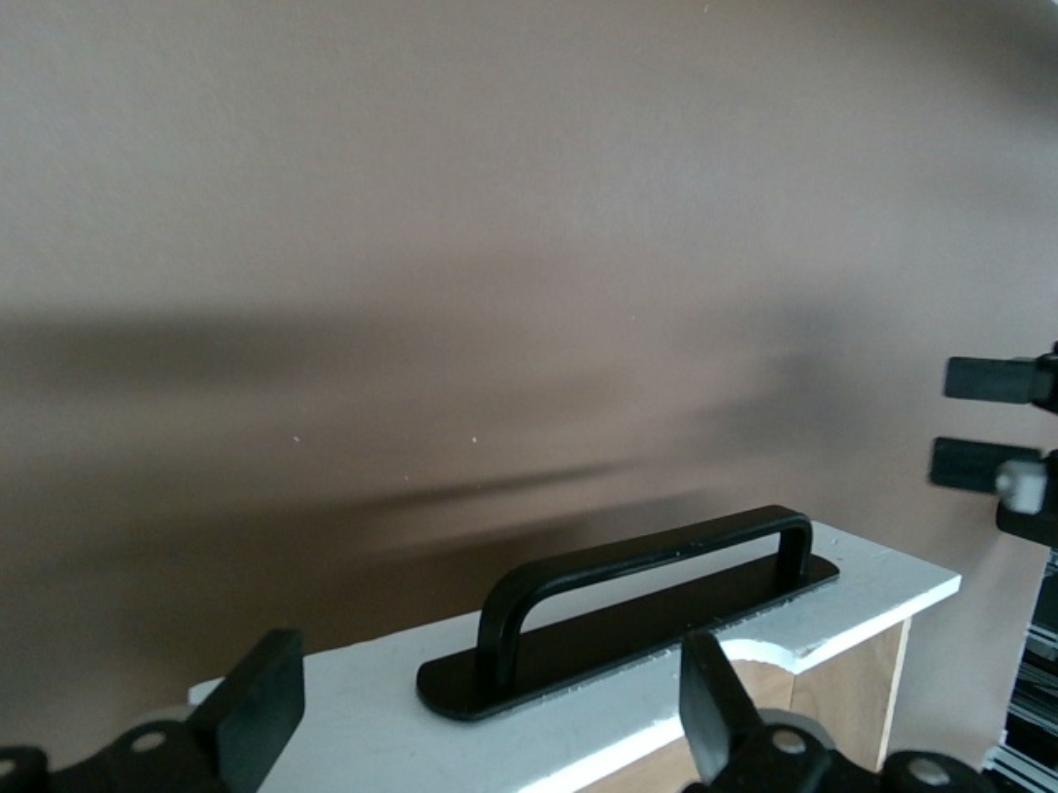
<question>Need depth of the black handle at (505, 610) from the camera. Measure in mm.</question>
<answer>217 millimeters</answer>
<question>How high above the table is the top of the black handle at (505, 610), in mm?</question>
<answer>135 millimeters</answer>
